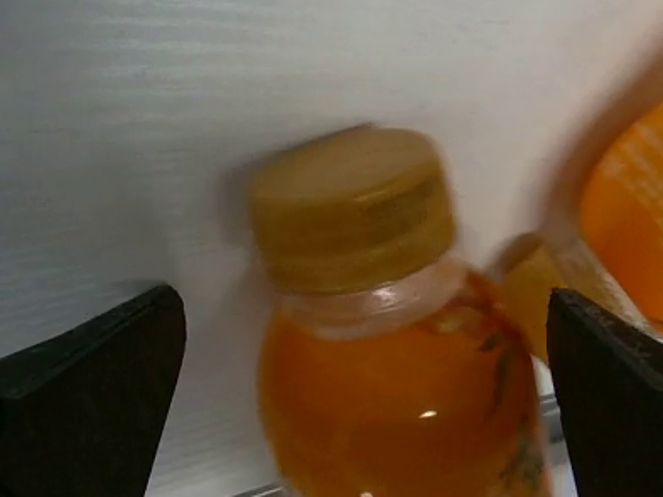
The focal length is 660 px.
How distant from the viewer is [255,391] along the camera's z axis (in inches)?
7.01

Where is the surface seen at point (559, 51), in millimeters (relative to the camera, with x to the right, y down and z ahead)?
(56, -48, 157)

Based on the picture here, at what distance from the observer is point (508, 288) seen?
7.15 inches

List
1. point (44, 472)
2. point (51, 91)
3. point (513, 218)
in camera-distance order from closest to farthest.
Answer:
point (44, 472) < point (51, 91) < point (513, 218)

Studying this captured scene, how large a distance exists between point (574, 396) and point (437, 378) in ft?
0.085

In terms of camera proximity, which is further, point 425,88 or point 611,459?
point 425,88

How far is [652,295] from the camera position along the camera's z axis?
0.151 meters

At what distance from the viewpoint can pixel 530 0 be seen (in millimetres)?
146

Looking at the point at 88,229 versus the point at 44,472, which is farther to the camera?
the point at 88,229

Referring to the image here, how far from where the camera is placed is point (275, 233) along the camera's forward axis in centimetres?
12.7

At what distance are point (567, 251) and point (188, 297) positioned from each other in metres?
0.097

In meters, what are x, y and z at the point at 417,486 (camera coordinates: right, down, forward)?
(0.016, 0.044, 0.122)

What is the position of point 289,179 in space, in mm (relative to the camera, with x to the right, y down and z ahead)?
(-8, -14, 131)

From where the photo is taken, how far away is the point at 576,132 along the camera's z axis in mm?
174

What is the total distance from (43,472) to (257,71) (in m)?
0.079

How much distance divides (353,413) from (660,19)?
5.06 inches

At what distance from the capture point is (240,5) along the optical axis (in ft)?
0.401

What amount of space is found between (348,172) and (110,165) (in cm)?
4.5

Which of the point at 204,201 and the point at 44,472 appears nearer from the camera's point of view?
the point at 44,472

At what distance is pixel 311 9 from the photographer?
128mm

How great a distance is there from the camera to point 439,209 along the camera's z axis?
12.6 centimetres

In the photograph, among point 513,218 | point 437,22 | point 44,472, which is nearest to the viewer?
point 44,472

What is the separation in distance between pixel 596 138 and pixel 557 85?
25mm
